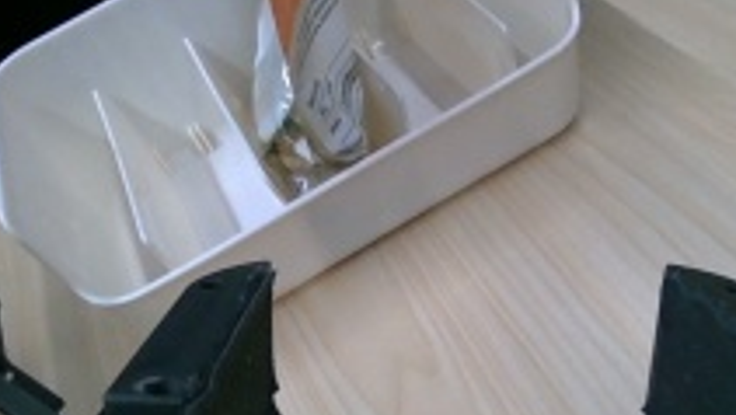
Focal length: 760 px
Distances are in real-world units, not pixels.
Between the point at (559, 399) and the point at (573, 183), the distance is 100 millimeters.
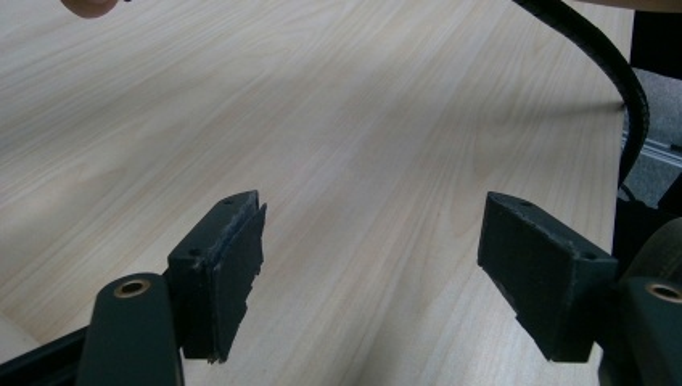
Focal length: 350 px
Between the point at (126, 41) and the point at (382, 126), the distance is 209 millimeters.
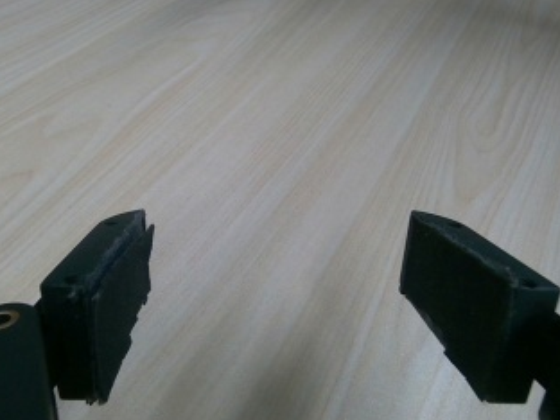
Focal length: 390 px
Between the point at (525, 209) and the point at (458, 332), the distance is 131 millimeters.
